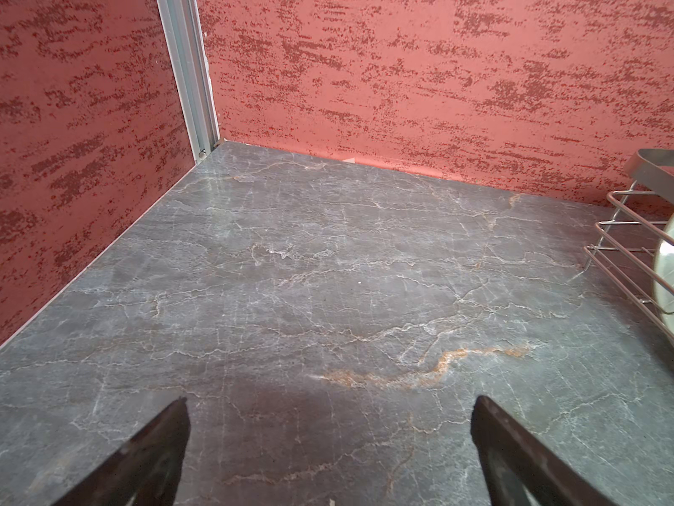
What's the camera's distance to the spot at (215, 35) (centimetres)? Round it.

It's about 37 centimetres away.

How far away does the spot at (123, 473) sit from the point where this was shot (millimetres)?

Close to 65 millimetres.

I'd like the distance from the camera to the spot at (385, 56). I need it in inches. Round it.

That's 14 inches.

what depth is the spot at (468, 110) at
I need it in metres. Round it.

I'd estimate 0.38 metres.

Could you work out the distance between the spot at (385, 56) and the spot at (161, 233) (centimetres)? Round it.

Approximately 33 centimetres.

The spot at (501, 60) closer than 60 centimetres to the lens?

yes

